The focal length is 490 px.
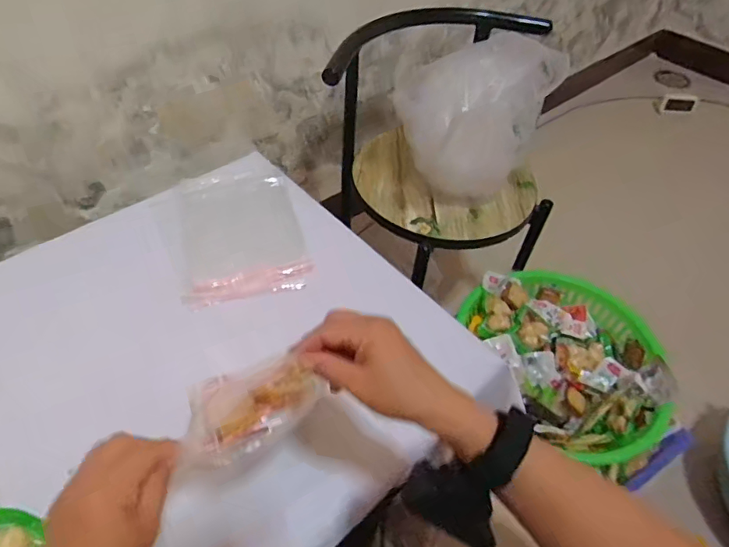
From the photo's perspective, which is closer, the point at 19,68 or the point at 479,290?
the point at 19,68

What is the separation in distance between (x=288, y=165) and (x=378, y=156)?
0.879ft

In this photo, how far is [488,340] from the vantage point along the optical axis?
2.962 ft

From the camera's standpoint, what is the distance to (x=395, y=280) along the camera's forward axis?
74.6 centimetres

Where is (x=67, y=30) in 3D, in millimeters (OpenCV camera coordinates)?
(-455, -373, 705)

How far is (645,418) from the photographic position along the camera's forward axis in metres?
0.815

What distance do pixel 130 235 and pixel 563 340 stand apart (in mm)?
748

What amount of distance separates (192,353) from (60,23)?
21.04 inches

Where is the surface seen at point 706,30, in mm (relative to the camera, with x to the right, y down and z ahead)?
(1474, -1053, 2118)

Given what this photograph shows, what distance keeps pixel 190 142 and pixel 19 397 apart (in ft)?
1.939

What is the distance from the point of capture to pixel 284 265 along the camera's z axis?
2.359ft

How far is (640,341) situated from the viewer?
888mm

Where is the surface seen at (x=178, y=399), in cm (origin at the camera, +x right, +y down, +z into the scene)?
(-23.6, 15.6, 62.8)

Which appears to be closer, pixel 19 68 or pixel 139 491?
pixel 139 491

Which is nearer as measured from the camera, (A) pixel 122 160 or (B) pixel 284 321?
(B) pixel 284 321

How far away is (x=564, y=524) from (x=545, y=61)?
2.382 ft

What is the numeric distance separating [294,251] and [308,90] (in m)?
0.518

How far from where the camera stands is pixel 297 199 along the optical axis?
82.5 centimetres

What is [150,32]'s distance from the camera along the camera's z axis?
0.787 metres

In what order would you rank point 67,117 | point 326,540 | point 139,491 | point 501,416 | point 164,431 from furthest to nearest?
point 67,117 → point 164,431 → point 326,540 → point 501,416 → point 139,491

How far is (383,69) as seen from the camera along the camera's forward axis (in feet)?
3.855

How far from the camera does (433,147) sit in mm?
803

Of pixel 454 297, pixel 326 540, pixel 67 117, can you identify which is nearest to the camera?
pixel 326 540
